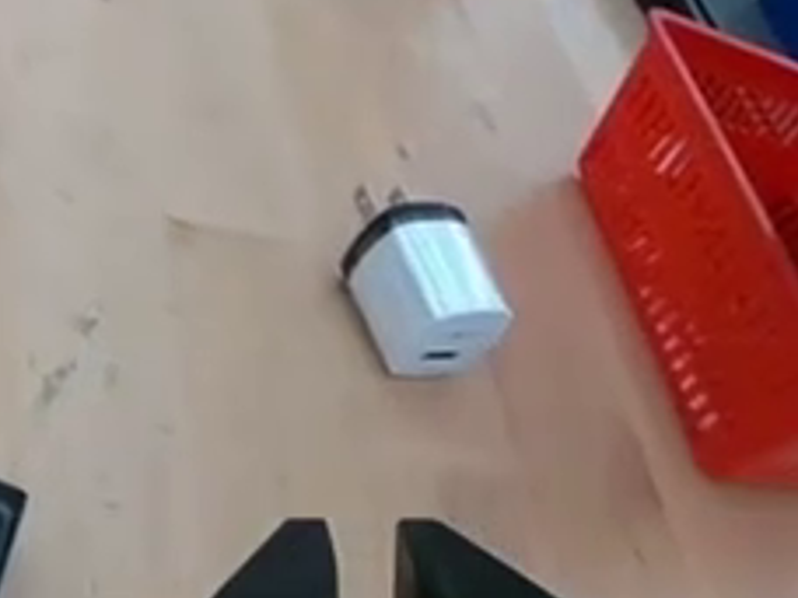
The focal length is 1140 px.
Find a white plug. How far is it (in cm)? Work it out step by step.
Position in the image: (411, 271)
Edge pixels: (385, 208), (462, 369)
Size in pixels = sqrt((462 - 385)**2 + (369 - 208)**2) = 178 px
Actual size ~ 4.5 cm
Distance = focal length * actual size / size in pixels = 1140 * 4.5 / 178 = 28.8 cm
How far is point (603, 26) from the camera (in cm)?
47.2
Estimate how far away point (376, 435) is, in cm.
27.4
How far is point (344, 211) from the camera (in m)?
0.32
